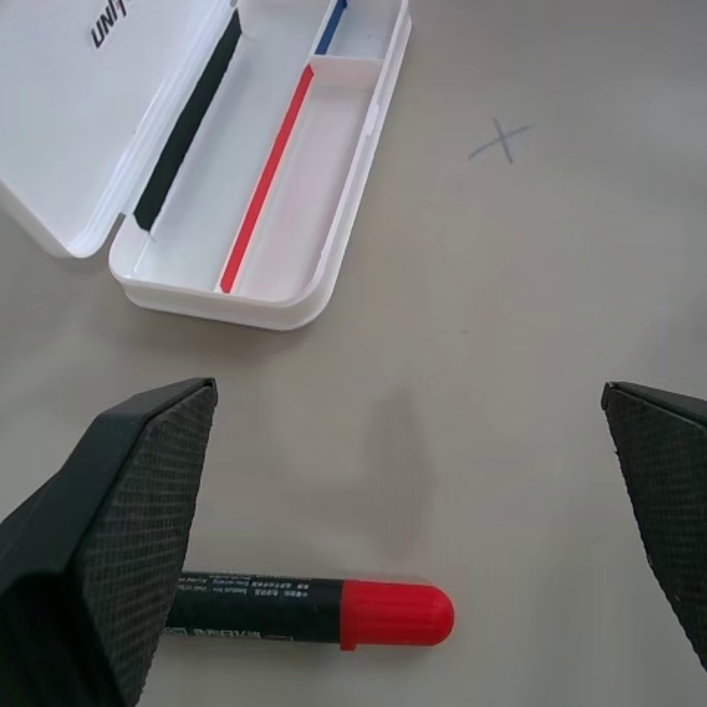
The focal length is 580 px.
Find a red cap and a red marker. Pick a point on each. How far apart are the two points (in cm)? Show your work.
Red cap: pixel (382, 614), depth ≈ 16.5 cm
Red marker: pixel (349, 611), depth ≈ 16.6 cm
Difference across the image ≈ 0.9 cm
Depth difference = 16.6 - 16.5 = 0.1 cm
Distance = sqrt(difference across the image^2 + depth difference^2) = sqrt(0.9^2 + 0.1^2) = 0.9 cm
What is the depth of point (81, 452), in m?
0.07
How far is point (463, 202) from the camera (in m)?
0.24
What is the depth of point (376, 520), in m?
0.19
